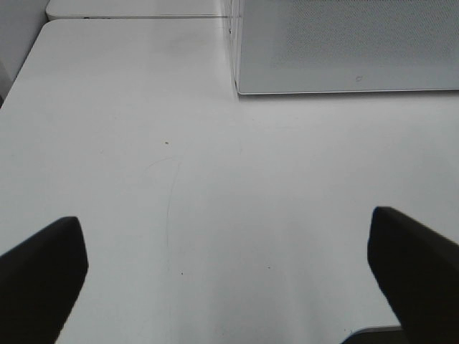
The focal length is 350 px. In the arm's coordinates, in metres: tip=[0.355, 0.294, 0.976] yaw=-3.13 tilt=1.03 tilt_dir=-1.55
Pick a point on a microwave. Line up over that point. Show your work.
Microwave: at (294, 46)
Going straight down, the gripper lands: below the picture
Offset right in the picture ≈ 0.090 m
Offset up in the picture ≈ 0.367 m
Picture right, in the arm's axes = (cos(yaw), sin(yaw)) = (cos(-3.13), sin(-3.13)) = (-1.000, -0.012)
Picture up, in the arm's axes = (-sin(yaw), cos(yaw)) = (0.012, -1.000)
Move = offset right × picture right + offset up × picture up = 0.090 × (-1.000, -0.012) + 0.367 × (0.012, -1.000) = (-0.086, -0.368) m
Goal = tip + move = (0.355, 0.294) + (-0.086, -0.368) = (0.269, -0.074) m
Length of the move = √((-0.086)² + (-0.368)²) = 0.378 m
Lined up already (within 0.02 m)? 0.378 ≥ 0.02, so no
